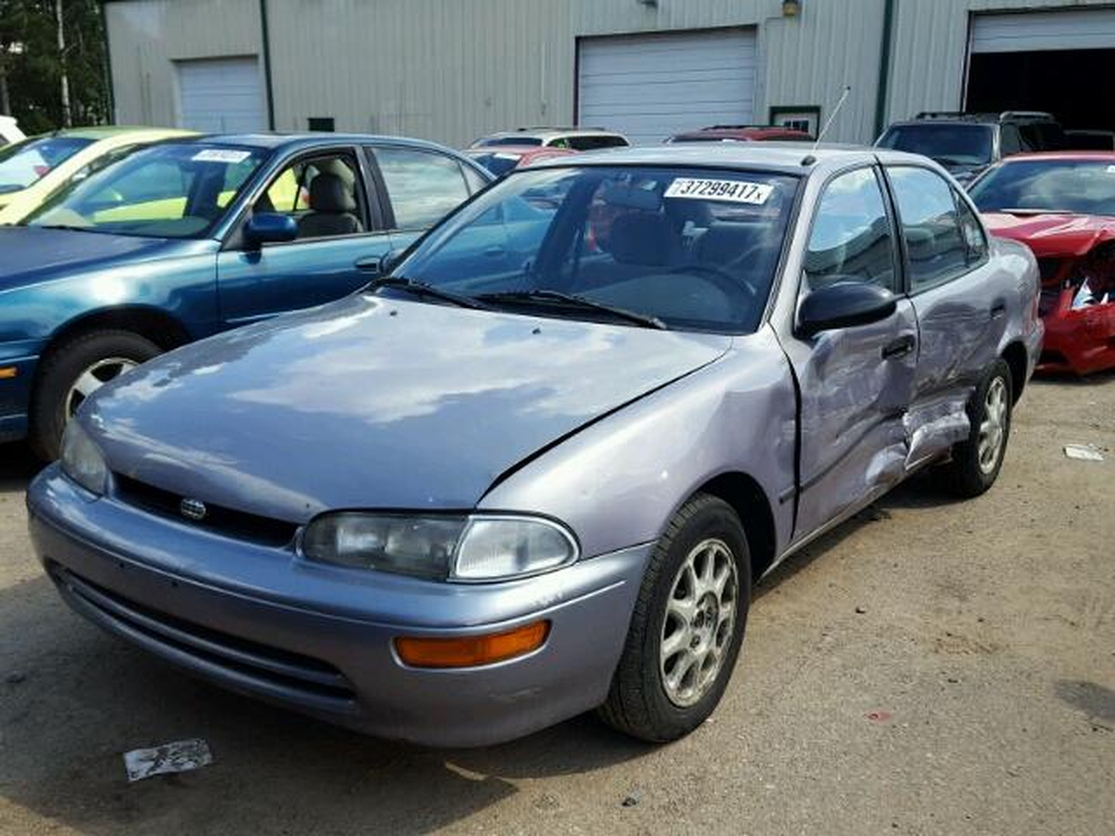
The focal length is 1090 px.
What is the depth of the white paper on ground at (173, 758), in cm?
287.3
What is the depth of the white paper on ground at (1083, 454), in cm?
596.9
